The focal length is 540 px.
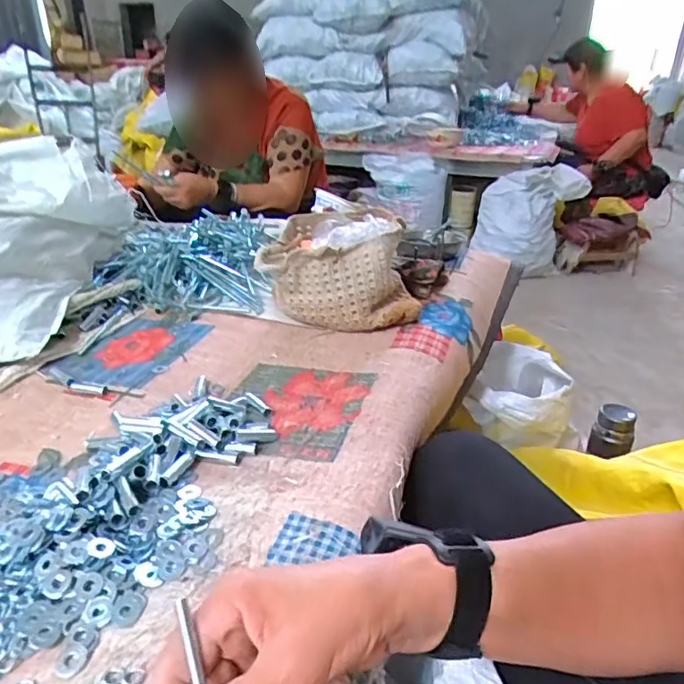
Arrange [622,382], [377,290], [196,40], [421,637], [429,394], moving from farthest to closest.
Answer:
[622,382] → [196,40] → [377,290] → [429,394] → [421,637]

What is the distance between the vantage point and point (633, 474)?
603mm

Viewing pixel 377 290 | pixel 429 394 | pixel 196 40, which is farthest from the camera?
pixel 196 40

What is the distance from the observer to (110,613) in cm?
36.7

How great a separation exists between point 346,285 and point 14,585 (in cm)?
46.7

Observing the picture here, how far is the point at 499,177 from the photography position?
2.519 metres

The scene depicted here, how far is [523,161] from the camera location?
2.631 meters

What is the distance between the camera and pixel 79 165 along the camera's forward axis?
2.501 ft

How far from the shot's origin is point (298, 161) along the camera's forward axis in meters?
1.365

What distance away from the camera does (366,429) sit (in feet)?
1.751

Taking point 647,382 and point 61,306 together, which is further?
point 647,382

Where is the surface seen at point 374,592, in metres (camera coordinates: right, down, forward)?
(0.016, 0.123, 0.267)

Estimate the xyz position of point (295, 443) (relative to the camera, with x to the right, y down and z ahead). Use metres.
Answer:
(-0.046, 0.099, 0.531)

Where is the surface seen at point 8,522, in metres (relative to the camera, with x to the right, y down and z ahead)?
(-0.263, 0.143, 0.428)

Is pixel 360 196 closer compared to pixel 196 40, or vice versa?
pixel 196 40

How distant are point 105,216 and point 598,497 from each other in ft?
2.613

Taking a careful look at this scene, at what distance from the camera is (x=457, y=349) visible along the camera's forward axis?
73.7 centimetres

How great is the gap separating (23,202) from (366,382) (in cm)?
53.3

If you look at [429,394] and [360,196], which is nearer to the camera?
[429,394]

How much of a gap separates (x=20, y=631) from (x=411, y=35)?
2825 mm

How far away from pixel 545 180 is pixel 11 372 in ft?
7.609

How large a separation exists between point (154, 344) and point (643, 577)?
0.606 m

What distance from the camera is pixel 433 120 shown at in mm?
2639
